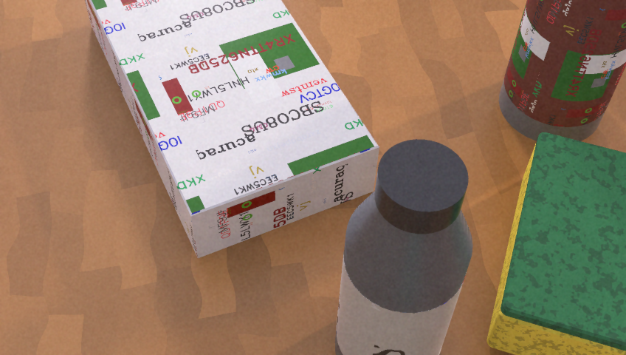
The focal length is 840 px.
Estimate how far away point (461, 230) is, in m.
0.292
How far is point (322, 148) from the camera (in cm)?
40.0
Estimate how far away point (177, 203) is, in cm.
40.4
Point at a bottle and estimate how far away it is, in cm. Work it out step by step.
Pixel: (405, 254)
Edge pixels: (345, 243), (471, 256)
Size in the image = sqrt((471 - 345)^2 + (256 - 243)^2) = 127 px
Real size ≈ 4.5 cm
Depth = focal length * real size / size in the image = 840 * 4.5 / 127 = 29.8 cm
